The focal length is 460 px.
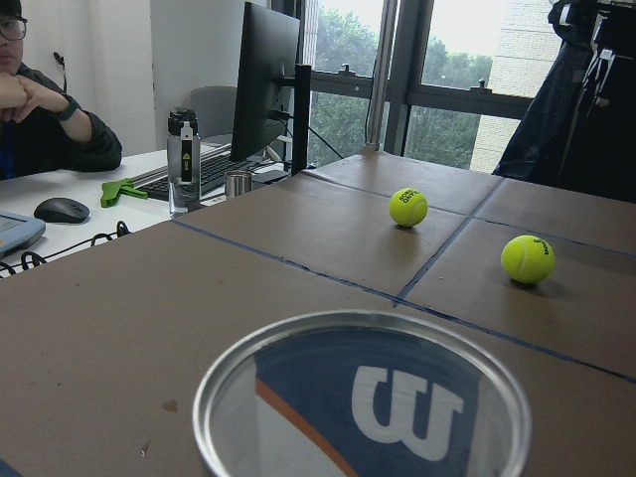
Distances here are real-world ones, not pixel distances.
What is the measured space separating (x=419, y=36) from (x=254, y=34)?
1943 millimetres

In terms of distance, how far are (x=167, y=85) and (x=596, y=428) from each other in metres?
2.297

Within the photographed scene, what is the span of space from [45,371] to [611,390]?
1.742 ft

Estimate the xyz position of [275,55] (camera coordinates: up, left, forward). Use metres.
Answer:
(0.443, 0.102, 1.100)

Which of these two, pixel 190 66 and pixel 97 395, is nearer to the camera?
pixel 97 395

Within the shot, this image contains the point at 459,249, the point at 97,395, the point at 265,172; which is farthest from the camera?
the point at 265,172

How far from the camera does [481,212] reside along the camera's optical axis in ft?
3.085

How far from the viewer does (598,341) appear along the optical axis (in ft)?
1.738

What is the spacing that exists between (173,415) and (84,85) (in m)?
2.428

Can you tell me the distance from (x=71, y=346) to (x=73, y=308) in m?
0.070

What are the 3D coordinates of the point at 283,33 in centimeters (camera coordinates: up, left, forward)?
(50.9, 8.5, 113.1)

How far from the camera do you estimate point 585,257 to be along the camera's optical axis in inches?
30.04

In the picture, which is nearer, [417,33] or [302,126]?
[302,126]

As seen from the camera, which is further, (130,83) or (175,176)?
(130,83)

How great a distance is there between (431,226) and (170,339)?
53.1 centimetres

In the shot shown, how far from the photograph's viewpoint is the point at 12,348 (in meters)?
0.431

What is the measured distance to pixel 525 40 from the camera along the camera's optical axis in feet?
7.887

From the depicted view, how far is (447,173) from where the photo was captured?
4.010 feet

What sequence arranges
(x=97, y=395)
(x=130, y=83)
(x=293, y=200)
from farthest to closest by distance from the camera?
(x=130, y=83)
(x=293, y=200)
(x=97, y=395)

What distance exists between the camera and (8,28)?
106.2 cm

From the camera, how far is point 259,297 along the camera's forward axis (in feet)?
1.820

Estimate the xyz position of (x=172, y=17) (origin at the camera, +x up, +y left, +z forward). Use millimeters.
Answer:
(1062, 693, 2190)

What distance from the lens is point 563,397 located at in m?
0.435
